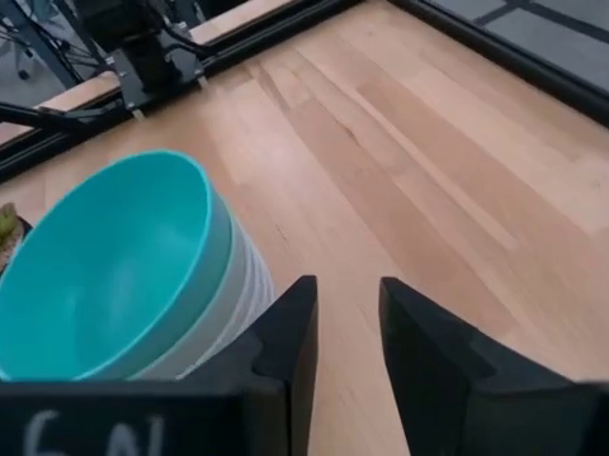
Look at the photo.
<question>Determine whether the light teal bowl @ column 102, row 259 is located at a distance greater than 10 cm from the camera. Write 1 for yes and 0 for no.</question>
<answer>1</answer>
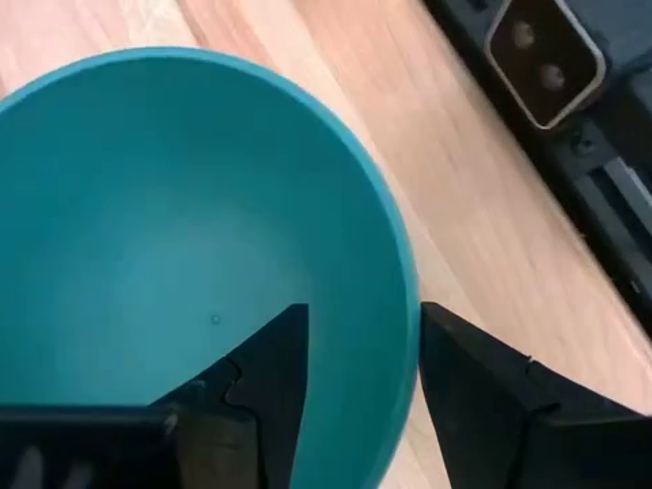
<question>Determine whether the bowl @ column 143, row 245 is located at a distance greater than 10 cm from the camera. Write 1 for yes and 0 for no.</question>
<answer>1</answer>
